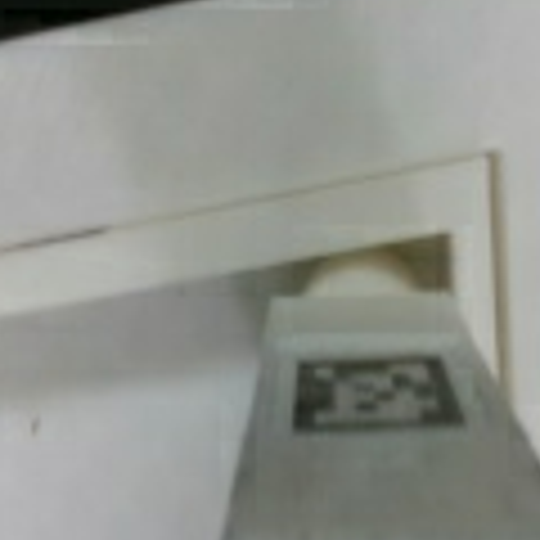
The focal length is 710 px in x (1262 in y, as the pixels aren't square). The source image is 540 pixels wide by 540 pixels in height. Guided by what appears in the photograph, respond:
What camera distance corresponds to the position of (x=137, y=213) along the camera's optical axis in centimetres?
12.6

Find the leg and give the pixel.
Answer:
[384,537]

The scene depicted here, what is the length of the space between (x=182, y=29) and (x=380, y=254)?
4.0 cm

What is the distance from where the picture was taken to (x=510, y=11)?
11.4 cm

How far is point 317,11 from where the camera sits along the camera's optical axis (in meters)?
0.118

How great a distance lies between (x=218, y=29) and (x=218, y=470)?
0.059m

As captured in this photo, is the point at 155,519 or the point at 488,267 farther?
the point at 155,519

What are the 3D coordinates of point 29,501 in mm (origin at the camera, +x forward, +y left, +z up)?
(163, 53, -29)

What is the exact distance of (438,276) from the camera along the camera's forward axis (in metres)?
0.123

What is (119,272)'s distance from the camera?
0.127m

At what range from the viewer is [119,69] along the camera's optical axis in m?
0.124

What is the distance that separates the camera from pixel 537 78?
0.114 meters

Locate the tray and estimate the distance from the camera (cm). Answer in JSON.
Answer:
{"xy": [96, 222], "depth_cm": 12.7}

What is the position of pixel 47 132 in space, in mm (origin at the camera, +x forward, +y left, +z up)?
(127, 38, 13)

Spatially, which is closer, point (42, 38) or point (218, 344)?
point (42, 38)

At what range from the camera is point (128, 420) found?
158 millimetres

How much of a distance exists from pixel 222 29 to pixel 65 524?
0.078 meters
